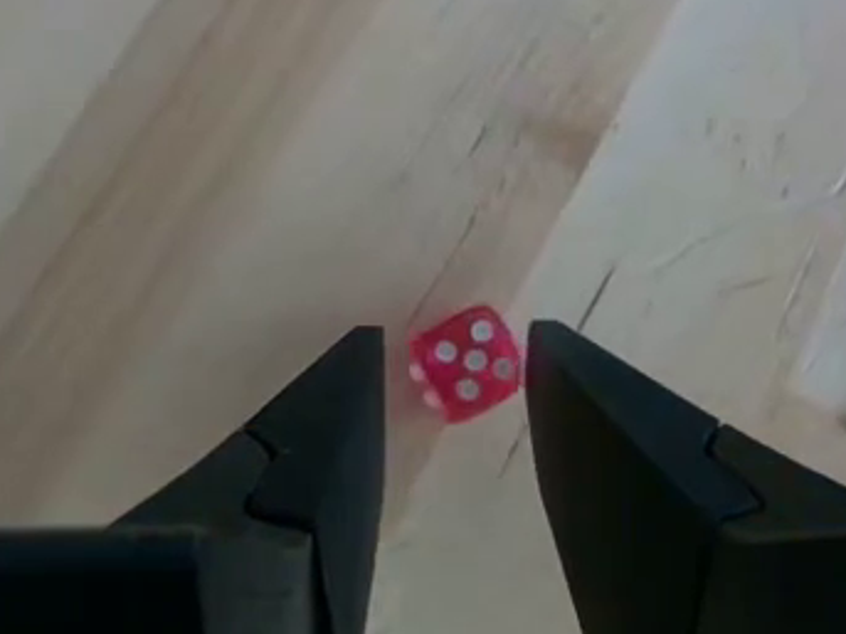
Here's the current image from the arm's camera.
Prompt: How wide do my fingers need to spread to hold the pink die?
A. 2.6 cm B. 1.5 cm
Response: B

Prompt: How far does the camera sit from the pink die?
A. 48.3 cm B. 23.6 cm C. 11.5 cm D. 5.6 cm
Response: C

